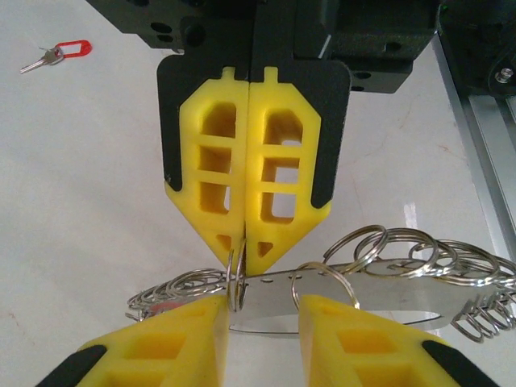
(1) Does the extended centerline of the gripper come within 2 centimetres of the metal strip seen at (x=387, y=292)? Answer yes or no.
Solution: no
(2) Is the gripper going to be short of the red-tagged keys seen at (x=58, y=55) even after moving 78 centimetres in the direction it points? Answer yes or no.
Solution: no
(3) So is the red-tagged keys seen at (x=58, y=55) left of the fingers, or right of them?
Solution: left
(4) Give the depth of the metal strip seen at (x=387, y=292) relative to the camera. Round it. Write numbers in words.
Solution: eleven centimetres
